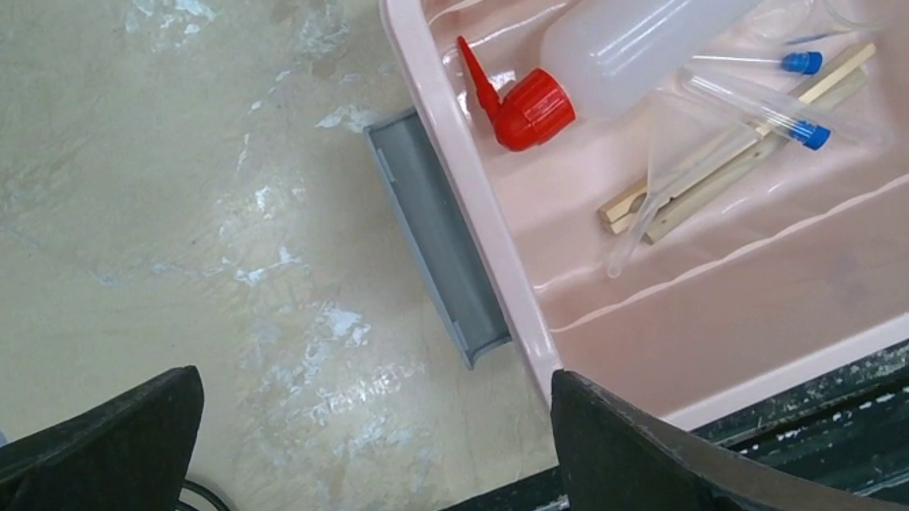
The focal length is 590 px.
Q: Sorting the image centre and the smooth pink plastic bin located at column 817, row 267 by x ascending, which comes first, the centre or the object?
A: the centre
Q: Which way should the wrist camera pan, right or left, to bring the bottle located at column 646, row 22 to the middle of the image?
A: right
